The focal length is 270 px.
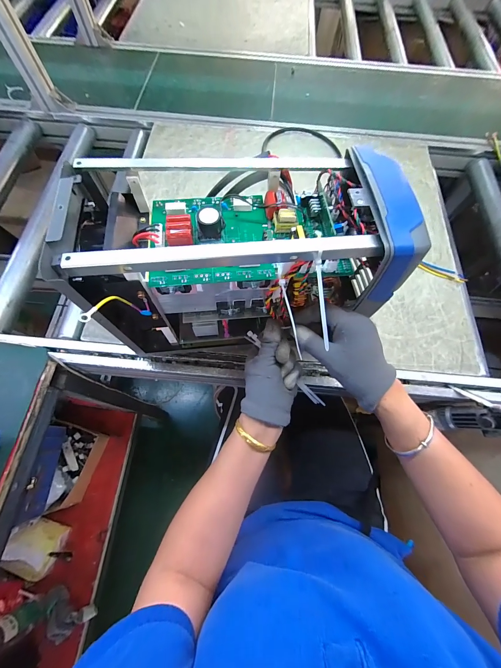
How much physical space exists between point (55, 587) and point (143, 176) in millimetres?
980

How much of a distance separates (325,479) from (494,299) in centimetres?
81.2

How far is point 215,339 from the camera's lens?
0.437m

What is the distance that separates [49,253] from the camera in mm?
245

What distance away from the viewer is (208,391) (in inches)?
47.63

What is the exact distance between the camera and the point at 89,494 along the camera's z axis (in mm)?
710

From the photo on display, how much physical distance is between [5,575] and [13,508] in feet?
1.404

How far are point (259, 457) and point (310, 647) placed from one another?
0.545 ft

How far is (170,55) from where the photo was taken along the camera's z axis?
834mm

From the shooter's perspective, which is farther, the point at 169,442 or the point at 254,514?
the point at 169,442

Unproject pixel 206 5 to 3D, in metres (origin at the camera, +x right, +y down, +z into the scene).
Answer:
(-0.158, -1.171, 0.959)

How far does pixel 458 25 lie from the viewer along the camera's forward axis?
3.397 feet

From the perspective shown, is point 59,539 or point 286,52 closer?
point 59,539

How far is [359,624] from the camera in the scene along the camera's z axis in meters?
0.223

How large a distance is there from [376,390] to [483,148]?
0.816m

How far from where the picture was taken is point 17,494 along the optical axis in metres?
0.391

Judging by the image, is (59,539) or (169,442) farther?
(169,442)

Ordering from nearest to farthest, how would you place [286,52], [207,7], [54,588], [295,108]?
[54,588] < [295,108] < [286,52] < [207,7]

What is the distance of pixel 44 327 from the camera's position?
60.6 cm

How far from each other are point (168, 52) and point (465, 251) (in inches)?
47.39

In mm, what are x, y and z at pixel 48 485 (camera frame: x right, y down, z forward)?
(-463, 347, 614)

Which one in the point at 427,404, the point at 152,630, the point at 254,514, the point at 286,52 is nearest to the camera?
the point at 152,630

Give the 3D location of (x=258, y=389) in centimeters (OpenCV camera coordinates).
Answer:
(1.1, 7.1, 34.8)
